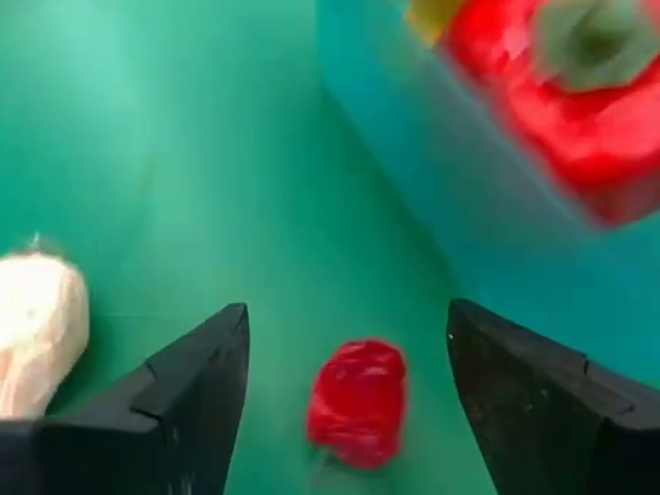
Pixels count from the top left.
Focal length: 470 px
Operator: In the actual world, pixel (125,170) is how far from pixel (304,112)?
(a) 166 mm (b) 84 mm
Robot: (b) 84 mm
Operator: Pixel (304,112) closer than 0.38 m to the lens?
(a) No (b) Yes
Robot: (b) Yes
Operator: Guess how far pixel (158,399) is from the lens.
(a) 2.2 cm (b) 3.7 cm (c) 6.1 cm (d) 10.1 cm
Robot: (c) 6.1 cm
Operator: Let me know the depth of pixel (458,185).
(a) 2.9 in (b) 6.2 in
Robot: (b) 6.2 in
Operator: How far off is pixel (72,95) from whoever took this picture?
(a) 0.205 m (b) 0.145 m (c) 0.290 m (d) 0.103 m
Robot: (a) 0.205 m
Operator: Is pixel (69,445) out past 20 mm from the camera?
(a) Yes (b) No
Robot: (a) Yes
